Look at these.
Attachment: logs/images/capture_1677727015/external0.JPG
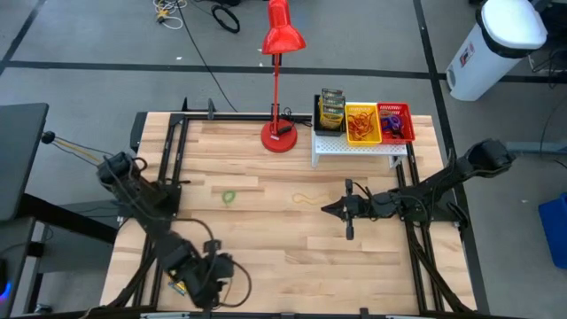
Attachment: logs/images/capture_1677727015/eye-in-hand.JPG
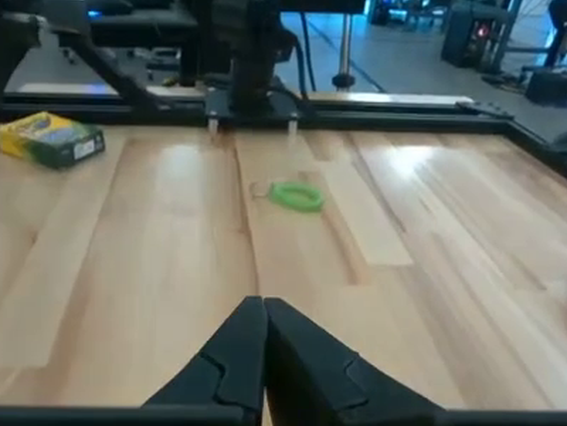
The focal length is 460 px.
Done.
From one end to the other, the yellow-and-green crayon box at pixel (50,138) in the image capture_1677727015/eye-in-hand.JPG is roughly 11.1cm.
